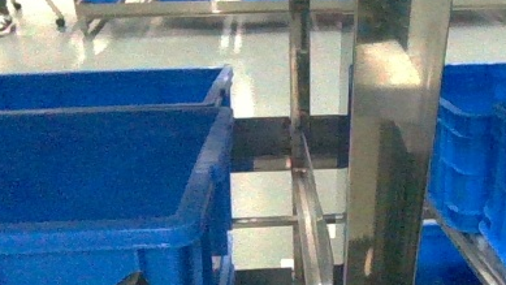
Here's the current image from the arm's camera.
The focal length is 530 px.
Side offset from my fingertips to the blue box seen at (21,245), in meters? 0.201 m to the left or so.
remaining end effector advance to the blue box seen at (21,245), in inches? Looks like 7.3 in.
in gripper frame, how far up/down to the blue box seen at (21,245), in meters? It's 0.146 m down in the gripper's frame.
